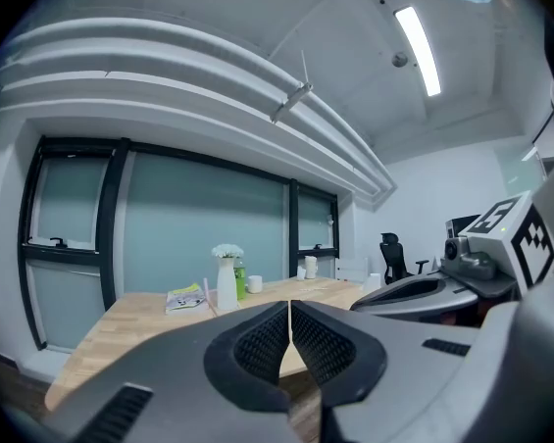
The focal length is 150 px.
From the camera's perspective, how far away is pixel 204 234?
1.158 metres

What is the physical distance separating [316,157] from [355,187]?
97.3 centimetres

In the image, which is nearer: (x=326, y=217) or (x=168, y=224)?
(x=168, y=224)

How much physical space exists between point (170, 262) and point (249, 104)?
1.289 meters

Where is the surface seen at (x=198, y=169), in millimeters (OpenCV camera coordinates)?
(-686, -458, 1181)

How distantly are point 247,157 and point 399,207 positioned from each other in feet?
8.462

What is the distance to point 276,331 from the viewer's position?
8.2 centimetres

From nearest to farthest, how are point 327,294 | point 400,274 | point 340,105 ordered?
point 327,294, point 400,274, point 340,105

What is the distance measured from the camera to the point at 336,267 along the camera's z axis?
1652 millimetres

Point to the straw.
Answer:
(207,294)

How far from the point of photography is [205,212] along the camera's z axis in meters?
1.183

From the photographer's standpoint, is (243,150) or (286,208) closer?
(243,150)

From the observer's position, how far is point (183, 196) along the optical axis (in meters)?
1.094

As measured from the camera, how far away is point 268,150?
1214mm

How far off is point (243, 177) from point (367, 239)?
209.5 centimetres

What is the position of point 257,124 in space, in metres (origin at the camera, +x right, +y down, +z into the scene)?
(-0.171, -0.809, 1.113)

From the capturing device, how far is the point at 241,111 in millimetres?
965

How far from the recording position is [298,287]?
914 millimetres
